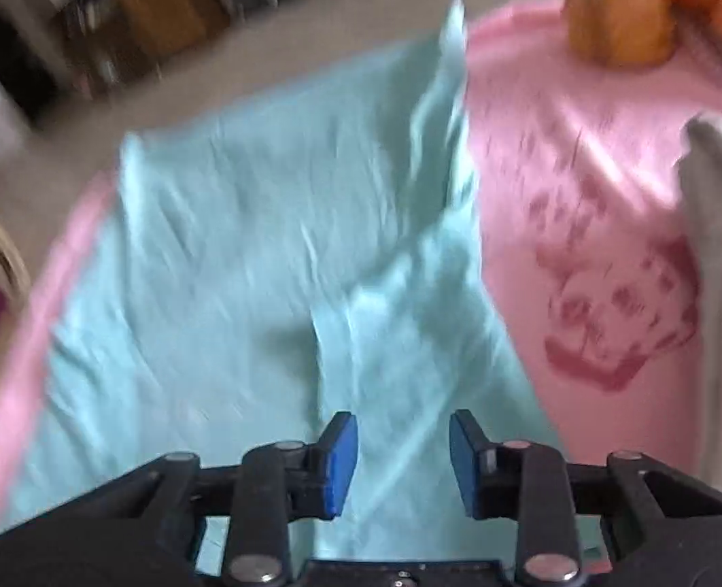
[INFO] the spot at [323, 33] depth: 1546 mm
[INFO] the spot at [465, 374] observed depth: 222 mm
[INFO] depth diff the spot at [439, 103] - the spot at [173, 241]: -53 mm
